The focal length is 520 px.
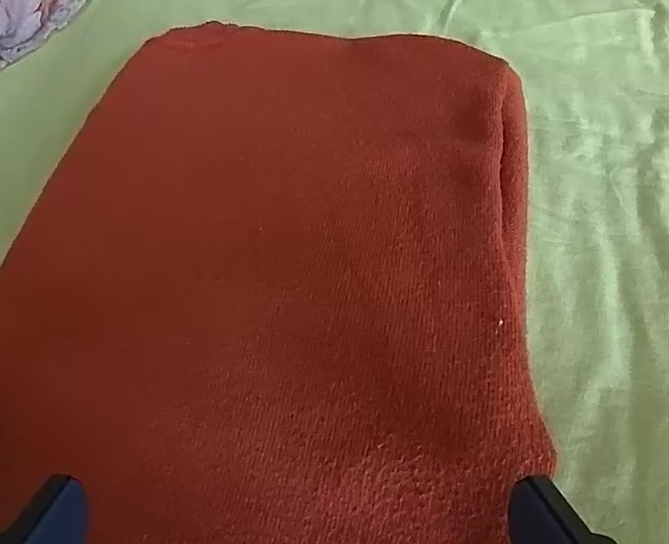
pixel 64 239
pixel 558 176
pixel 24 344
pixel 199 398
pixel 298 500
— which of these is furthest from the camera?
pixel 558 176

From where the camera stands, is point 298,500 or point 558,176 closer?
point 298,500

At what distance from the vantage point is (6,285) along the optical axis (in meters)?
0.204

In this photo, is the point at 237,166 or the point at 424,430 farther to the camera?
the point at 237,166

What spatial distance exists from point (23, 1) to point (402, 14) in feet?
1.510

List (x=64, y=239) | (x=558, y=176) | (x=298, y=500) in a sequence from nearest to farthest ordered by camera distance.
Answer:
(x=298, y=500), (x=64, y=239), (x=558, y=176)

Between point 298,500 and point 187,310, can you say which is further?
point 187,310

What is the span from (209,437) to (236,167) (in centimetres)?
11.7

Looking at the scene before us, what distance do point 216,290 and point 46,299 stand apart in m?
0.079

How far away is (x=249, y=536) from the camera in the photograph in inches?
5.21

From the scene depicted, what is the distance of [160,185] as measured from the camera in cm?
21.7

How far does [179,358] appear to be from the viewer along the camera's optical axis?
0.167 meters

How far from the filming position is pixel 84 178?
23.1 cm

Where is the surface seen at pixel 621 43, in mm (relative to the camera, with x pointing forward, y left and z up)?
(294, -198, 162)

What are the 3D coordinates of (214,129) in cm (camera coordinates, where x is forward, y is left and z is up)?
(23.7, 5.6, 6.9)

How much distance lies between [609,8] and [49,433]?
16.69 inches

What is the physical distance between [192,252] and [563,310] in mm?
148

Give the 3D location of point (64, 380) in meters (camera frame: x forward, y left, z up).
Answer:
(0.170, 0.100, -0.038)

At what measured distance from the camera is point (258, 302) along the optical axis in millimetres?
175

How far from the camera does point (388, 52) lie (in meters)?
0.260

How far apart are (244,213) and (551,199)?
0.471 feet

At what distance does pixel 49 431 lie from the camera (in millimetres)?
161

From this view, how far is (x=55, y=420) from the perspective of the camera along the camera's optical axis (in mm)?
163
